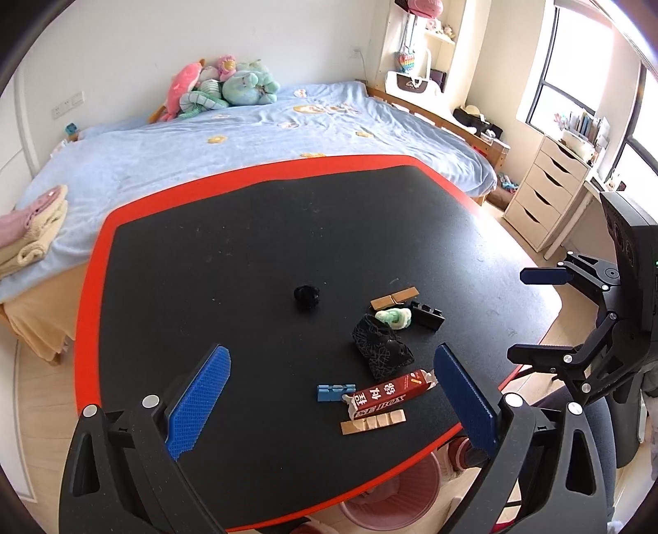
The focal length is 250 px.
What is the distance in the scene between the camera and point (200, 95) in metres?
0.826

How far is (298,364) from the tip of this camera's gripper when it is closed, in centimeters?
11.2

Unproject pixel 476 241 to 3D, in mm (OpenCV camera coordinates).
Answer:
(250, -64, 385)

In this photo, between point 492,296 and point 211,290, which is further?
point 492,296

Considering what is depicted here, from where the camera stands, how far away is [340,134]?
787 mm

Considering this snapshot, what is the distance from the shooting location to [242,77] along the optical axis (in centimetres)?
84.4

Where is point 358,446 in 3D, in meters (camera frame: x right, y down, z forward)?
(0.023, 0.145, 0.184)

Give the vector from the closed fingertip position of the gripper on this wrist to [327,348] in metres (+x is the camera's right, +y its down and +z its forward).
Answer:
(-0.004, 0.034, 0.111)

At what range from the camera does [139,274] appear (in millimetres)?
263

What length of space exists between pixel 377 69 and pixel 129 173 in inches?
59.17

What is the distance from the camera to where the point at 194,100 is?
83.4cm

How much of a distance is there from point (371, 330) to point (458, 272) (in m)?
0.191

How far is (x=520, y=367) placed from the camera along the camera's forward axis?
241 mm

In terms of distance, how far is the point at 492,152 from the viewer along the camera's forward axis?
0.781 metres

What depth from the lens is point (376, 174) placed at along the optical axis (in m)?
0.478

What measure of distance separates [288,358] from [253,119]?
984 millimetres

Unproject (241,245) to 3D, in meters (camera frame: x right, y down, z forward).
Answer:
(-0.119, -0.044, 0.314)

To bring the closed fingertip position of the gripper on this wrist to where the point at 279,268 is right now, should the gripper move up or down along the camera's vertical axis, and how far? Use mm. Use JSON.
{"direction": "up", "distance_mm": 46}

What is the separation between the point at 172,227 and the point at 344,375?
0.317m

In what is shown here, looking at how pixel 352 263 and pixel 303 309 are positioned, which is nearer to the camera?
pixel 303 309

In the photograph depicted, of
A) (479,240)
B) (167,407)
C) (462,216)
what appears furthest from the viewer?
(462,216)

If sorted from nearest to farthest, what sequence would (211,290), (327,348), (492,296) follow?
(327,348) < (211,290) < (492,296)

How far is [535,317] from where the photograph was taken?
0.293 m

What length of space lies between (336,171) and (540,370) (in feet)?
1.508

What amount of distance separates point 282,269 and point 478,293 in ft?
0.870

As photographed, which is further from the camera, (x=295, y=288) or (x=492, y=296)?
(x=492, y=296)

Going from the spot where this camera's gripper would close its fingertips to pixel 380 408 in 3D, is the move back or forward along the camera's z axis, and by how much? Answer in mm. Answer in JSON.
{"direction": "forward", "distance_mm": 73}
